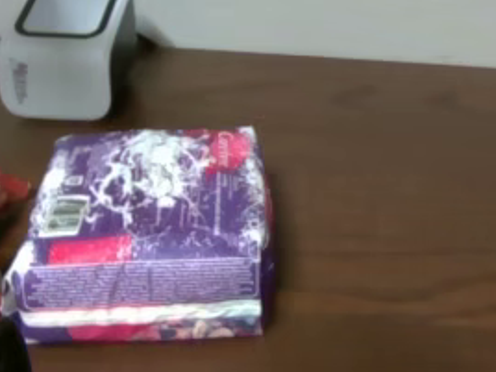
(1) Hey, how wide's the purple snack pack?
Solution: 4.4 inches.
